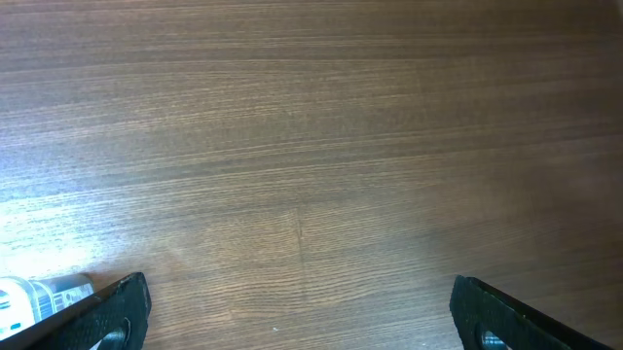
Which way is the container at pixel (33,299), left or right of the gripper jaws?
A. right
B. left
B
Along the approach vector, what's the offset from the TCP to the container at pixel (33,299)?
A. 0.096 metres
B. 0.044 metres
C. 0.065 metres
A
